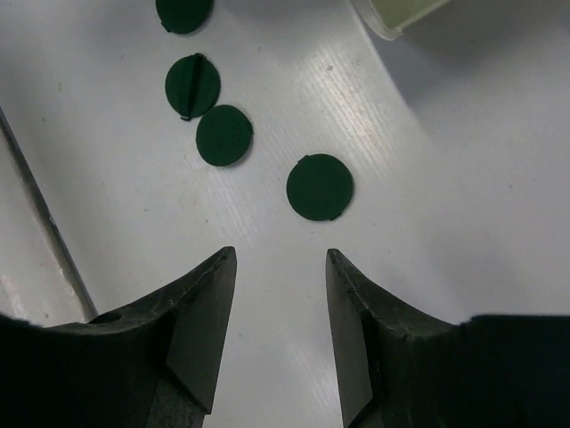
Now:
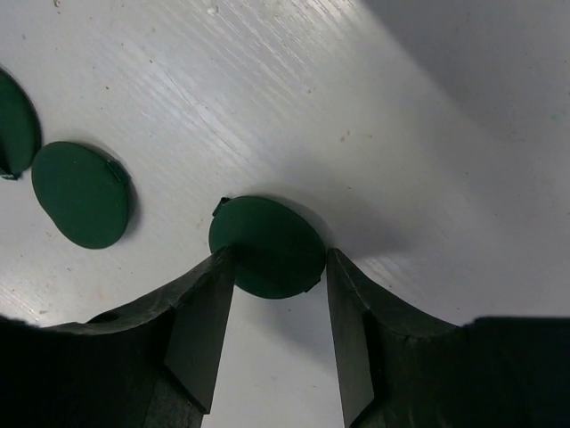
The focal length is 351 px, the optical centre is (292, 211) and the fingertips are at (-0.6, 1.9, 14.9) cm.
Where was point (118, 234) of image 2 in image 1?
[231, 161]
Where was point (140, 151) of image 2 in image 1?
[265, 121]
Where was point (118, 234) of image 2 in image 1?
[230, 161]
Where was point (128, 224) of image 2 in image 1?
[240, 158]
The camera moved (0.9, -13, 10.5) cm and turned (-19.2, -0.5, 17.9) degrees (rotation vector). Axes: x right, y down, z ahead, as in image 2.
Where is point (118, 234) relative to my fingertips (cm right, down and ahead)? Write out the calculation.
In image 1: (231, 161)
Lens distortion: small
With the camera's turn undone = (231, 161) rotated by (19.2, 0.5, -17.9) degrees = (195, 56)
Parallax in y = 56 - 234 = -178 px
Pixels from centre = 56 - 211 = -155 px
Depth = (focal length × move down - pixels from centre × move ahead) / parallax = (351 × (-13) - (-155) × 10.5) / (-178) = (-4563 - (-1627.5)) / (-178) = -2935.5 / (-178) = 16.5 cm
Right of the camera = (x - centre x) × depth / focal length = (118 - 292) × 16.5 / 351 = -8.2 cm
Down from the camera = (y - centre y) × depth / focal length = (234 - 211) × 16.5 / 351 = 1.1 cm
From the fingertips = (right, down, depth) - fingertips = (-8.2, 1.1, 16.5) - (-0.6, 1.9, 14.9) = (-7.6, -0.8, 1.6) cm
Between the fingers? no
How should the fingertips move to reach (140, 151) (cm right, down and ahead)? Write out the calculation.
In image 1: (265, 121)
Lens distortion: small
With the camera's turn undone = (265, 121) rotated by (19.2, 0.5, -17.9) degrees = (213, -4)
Parallax in y = -4 - 151 = -155 px
Pixels from centre = -4 - 211 = -215 px
Depth = (focal length × move down - pixels from centre × move ahead) / parallax = (351 × (-13) - (-215) × 10.5) / (-155) = (-4563 - (-2257.5)) / (-155) = -2305.5 / (-155) = 14.9 cm
Right of the camera = (x - centre x) × depth / focal length = (140 - 292) × 14.9 / 351 = -6.5 cm
Down from the camera = (y - centre y) × depth / focal length = (151 - 211) × 14.9 / 351 = -2.5 cm
From the fingertips = (right, down, depth) - fingertips = (-6.5, -2.5, 14.9) - (-0.6, 1.9, 14.9) = (-5.9, -4.4, 0.0) cm
Between the fingers? no
